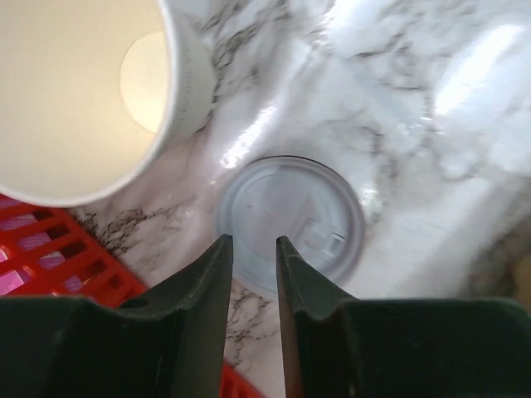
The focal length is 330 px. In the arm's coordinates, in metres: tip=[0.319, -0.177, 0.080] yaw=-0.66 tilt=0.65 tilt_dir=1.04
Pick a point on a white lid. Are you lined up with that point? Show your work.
White lid: at (292, 196)
Going straight down, the gripper lands at: (268, 207)
Offset right in the picture ≈ 0.016 m
Offset up in the picture ≈ 0.007 m
Picture right, in the arm's axes = (cos(yaw), sin(yaw)) = (cos(-0.66), sin(-0.66)) = (0.790, -0.613)
Picture up, in the arm's axes = (-sin(yaw), cos(yaw)) = (0.613, 0.790)
Move = offset right × picture right + offset up × picture up = 0.016 × (0.790, -0.613) + 0.007 × (0.613, 0.790) = (0.017, -0.004) m
Goal = tip + move = (0.319, -0.177) + (0.017, -0.004) = (0.336, -0.181) m
Distance to move = √(0.017² + (-0.004)²) = 0.017 m
Lined up (within 0.02 m)? 0.017 < 0.02, so yes
